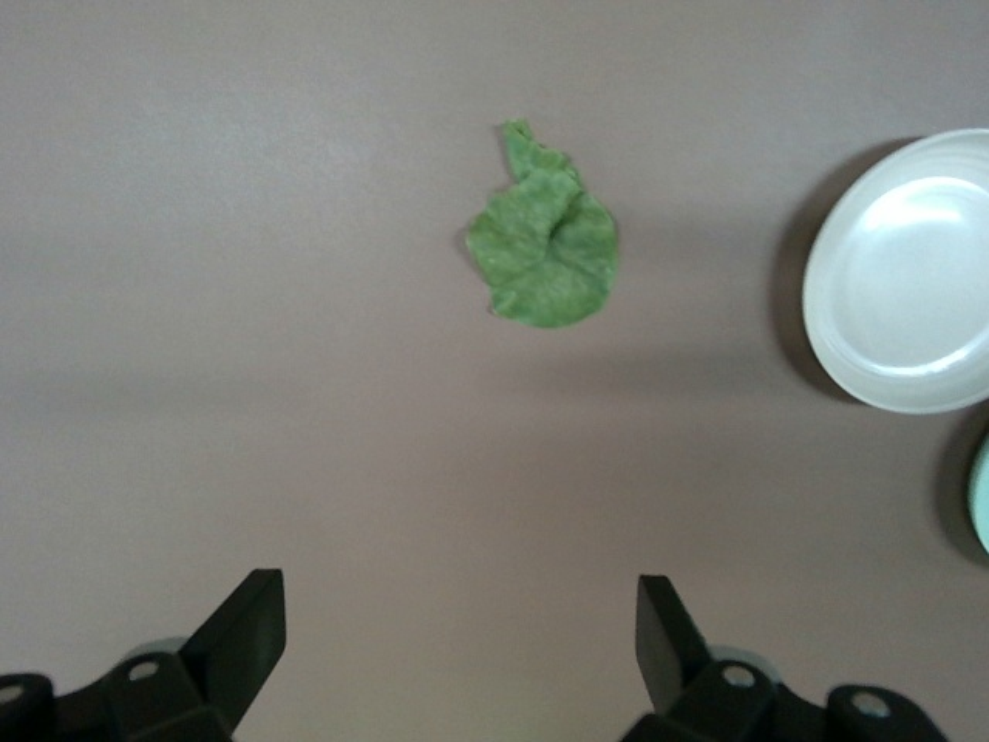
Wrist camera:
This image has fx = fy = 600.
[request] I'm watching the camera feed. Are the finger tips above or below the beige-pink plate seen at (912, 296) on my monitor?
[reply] below
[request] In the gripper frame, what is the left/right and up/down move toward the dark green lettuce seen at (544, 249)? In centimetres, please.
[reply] 4.1 cm right, 12.8 cm up
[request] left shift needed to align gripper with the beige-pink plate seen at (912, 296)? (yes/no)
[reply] no
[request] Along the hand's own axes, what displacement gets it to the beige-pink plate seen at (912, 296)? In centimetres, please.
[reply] 31.2 cm right, 9.8 cm up, 28.0 cm forward
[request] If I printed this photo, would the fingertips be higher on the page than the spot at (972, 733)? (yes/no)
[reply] yes
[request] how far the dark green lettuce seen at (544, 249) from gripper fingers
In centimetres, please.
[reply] approx. 29.7 cm
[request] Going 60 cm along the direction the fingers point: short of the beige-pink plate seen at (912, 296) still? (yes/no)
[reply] no
